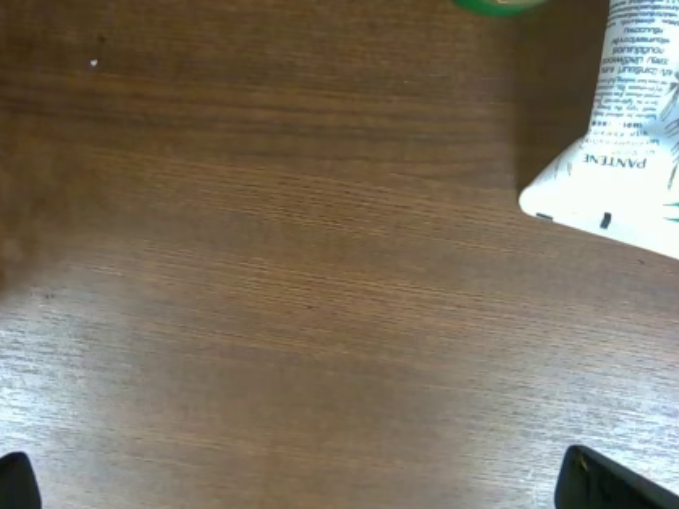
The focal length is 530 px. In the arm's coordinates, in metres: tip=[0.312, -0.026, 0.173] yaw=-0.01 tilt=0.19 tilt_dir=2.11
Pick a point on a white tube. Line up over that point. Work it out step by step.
White tube: at (632, 146)
Spot straight below the gripper: (335, 255)
Gap right in the picture ≈ 0.111 m
Gap up in the picture ≈ 0.056 m
Picture right, in the arm's axes = (cos(yaw), sin(yaw)) = (cos(-0.01), sin(-0.01)) = (1.000, -0.010)
Picture up, in the arm's axes = (-sin(yaw), cos(yaw)) = (0.010, 1.000)
Move = gap right × picture right + gap up × picture up = 0.111 × (1.000, -0.010) + 0.056 × (0.010, 1.000) = (0.112, 0.055) m
Target = tip + move = (0.312, -0.026) + (0.112, 0.055) = (0.424, 0.029) m
Length of the move = √(0.112² + 0.055²) = 0.125 m
Lined up already (within 0.02 m)? 0.125 ≥ 0.02, so no
